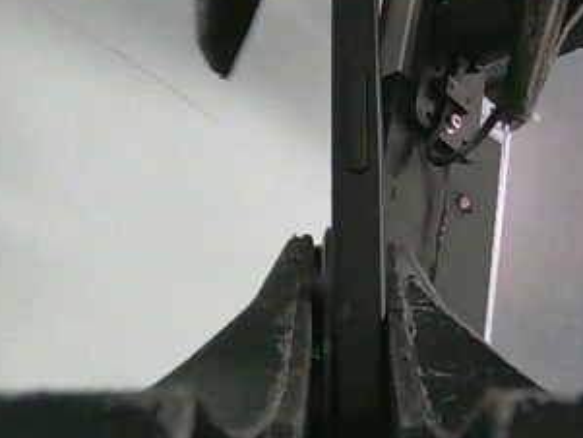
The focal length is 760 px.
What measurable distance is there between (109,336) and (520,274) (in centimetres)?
32.3

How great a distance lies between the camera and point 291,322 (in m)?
0.10

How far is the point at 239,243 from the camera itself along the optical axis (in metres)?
0.39

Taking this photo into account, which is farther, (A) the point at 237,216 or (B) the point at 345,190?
(A) the point at 237,216

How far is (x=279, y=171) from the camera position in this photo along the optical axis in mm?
412

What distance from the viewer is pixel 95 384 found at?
12.68 inches

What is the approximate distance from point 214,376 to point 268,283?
3.5cm

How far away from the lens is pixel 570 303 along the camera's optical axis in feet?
1.91

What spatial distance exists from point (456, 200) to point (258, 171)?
165mm

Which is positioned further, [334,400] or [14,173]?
[14,173]

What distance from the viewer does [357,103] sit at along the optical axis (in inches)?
4.77

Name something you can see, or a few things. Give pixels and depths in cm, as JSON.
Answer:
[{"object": "case", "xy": [355, 43], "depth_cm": 12.6}]

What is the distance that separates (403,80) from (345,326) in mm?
397

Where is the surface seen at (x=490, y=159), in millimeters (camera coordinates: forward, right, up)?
(542, 147, 44)

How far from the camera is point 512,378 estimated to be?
0.08m

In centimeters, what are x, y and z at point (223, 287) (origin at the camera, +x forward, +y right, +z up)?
(37.4, -3.2, -3.2)

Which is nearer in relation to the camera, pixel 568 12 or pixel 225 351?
pixel 225 351

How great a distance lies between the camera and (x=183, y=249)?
36.2cm
